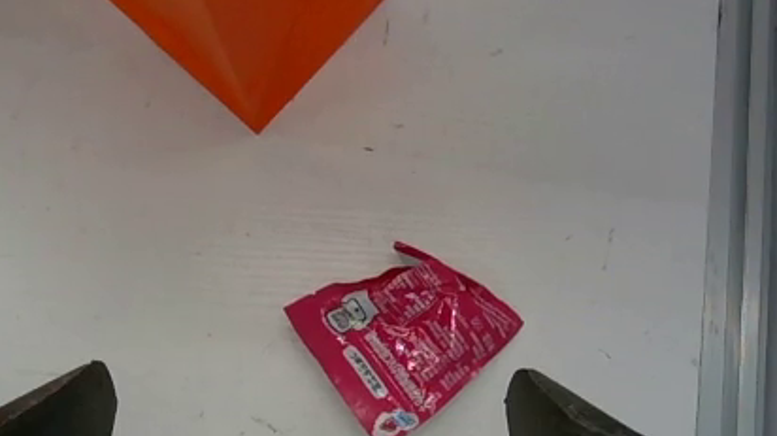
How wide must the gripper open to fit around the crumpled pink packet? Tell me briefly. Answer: Approximately 3.6 inches.
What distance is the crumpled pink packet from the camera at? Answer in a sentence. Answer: It's roughly 15.3 inches from the lens.
